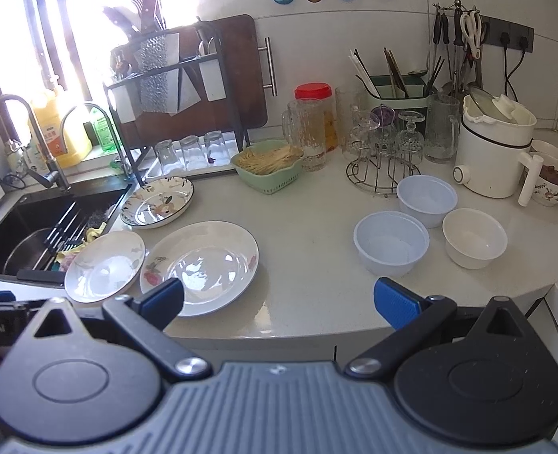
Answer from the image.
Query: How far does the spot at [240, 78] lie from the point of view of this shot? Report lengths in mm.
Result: 658
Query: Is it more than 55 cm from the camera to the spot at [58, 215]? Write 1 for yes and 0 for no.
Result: 1
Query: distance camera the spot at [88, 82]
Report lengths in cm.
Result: 80.0
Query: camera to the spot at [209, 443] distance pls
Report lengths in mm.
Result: 37
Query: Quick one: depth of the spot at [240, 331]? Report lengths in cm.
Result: 39.4
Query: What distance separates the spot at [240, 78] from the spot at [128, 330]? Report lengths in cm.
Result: 71.1
